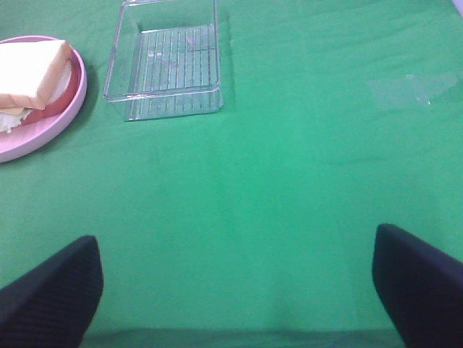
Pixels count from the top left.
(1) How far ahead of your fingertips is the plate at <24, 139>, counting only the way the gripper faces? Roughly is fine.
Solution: 12 inches.
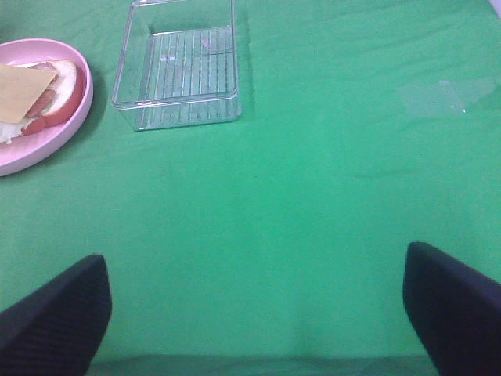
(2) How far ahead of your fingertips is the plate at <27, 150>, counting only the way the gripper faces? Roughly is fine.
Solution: 12 inches.
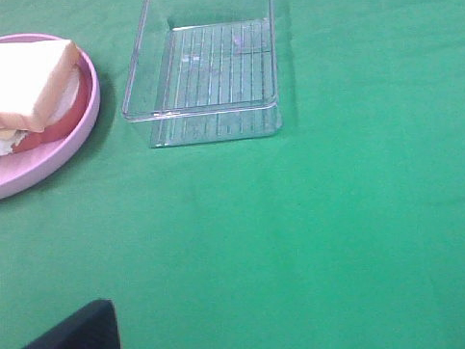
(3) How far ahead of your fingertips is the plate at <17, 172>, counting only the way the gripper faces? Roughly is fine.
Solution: 12 inches.
